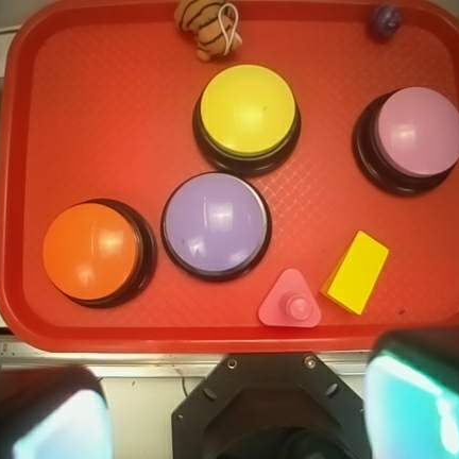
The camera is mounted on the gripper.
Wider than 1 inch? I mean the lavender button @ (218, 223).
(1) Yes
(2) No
1
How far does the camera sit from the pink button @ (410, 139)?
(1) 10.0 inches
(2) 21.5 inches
1
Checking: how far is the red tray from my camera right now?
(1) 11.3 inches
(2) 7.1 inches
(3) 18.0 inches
1
